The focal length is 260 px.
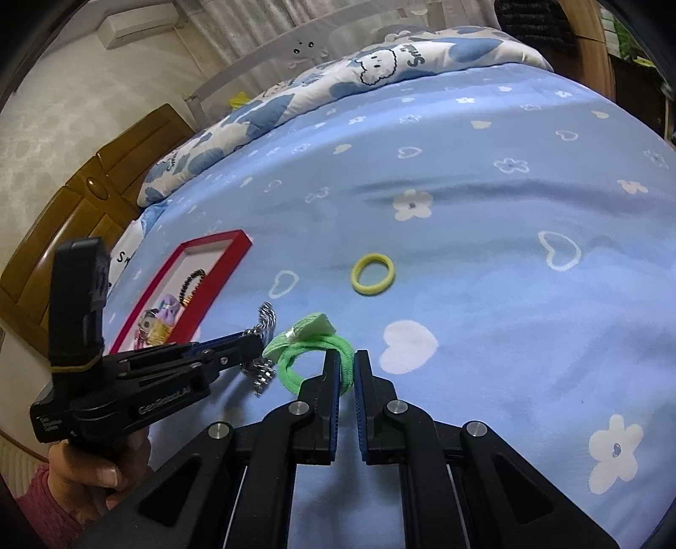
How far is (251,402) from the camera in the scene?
0.17 meters

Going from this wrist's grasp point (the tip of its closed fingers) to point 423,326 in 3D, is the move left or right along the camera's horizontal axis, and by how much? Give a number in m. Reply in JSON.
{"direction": "right", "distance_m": 0.051}

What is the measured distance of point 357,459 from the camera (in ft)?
0.40

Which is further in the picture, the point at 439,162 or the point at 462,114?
the point at 462,114

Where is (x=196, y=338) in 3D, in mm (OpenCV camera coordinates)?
(-168, 56, 260)

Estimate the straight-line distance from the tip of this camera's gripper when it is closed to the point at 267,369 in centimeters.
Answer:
8.6

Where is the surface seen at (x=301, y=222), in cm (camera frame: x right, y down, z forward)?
(-5.2, -8.2, 31.2)

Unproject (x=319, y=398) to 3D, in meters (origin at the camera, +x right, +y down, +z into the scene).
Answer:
(-0.008, 0.038, 0.086)

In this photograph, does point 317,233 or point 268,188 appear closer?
point 317,233

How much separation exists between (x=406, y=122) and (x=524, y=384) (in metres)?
0.46

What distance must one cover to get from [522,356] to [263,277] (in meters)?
0.25

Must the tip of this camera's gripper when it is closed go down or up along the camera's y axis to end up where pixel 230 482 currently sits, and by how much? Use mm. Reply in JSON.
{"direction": "down", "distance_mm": 19}

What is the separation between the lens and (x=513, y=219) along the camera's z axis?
7.05 inches

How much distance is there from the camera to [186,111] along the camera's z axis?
4.486ft

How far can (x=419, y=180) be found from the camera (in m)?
0.27

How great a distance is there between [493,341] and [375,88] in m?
0.94

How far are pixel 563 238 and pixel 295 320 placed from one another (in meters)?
0.23

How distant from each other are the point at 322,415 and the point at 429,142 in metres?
0.38

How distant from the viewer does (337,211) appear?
11.53 inches

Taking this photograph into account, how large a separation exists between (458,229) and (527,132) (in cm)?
24.0

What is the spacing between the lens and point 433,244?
204 millimetres

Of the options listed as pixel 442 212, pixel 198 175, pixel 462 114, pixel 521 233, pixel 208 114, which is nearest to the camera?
pixel 521 233

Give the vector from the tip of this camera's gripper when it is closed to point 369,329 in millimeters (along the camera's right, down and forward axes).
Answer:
(17, -9, 49)

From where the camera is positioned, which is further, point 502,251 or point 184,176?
point 184,176

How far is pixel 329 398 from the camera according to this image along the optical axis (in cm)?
8.4

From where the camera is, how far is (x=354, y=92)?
73.1cm

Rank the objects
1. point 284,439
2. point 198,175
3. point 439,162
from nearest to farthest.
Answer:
point 284,439, point 439,162, point 198,175
